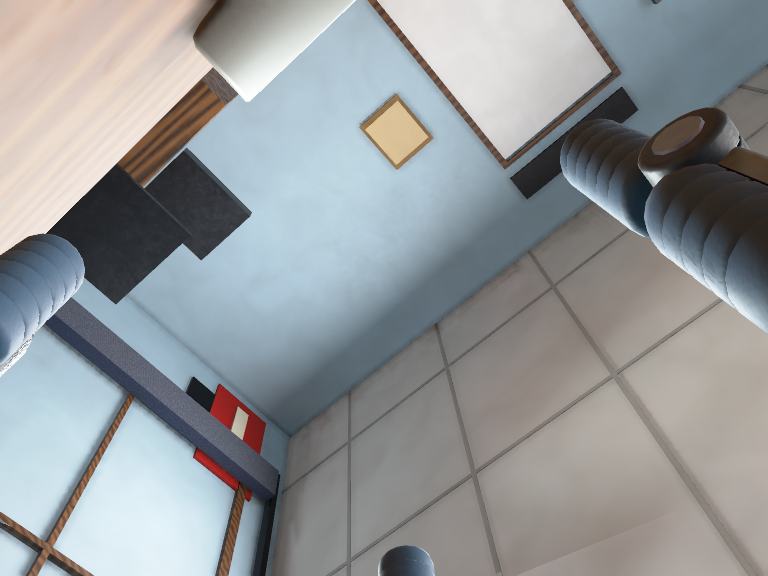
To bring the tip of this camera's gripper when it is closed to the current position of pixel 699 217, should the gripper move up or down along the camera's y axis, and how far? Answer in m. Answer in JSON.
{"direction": "up", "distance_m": 0.024}

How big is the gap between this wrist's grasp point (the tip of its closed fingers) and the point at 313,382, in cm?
471.5

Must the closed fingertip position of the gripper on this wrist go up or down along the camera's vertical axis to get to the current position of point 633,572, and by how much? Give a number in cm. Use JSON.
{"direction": "down", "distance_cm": 93.2}

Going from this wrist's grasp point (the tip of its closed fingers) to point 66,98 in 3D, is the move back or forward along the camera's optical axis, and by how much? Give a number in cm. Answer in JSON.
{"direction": "forward", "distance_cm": 1.9}

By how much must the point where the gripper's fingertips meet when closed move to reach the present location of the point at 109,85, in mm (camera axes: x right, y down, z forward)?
(-82, -81, 55)

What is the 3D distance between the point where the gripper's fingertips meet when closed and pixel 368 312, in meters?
4.446

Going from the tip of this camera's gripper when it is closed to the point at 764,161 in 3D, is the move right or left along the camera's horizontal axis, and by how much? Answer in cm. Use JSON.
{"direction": "right", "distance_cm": 6.1}

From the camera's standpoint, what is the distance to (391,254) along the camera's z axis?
14.592 ft

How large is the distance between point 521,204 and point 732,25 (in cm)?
158.5

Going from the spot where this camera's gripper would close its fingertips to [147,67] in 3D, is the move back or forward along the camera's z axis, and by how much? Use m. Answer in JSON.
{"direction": "forward", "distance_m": 0.087}

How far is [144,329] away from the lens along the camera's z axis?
439.8cm

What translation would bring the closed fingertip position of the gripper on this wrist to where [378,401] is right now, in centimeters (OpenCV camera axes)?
(-2.8, 73.0, 425.5)

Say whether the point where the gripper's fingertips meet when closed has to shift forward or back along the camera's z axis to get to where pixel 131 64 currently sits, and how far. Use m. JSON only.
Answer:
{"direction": "forward", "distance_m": 0.055}

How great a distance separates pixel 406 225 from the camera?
437.2 centimetres

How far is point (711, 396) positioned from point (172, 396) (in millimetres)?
2858

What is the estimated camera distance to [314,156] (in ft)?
13.680

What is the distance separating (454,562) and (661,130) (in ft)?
9.858

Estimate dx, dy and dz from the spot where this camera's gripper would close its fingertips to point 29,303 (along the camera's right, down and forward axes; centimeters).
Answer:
(-6.0, -1.2, -3.7)

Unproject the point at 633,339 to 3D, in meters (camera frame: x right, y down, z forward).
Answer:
(1.146, 0.236, 3.096)

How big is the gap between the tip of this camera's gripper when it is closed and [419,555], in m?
0.066
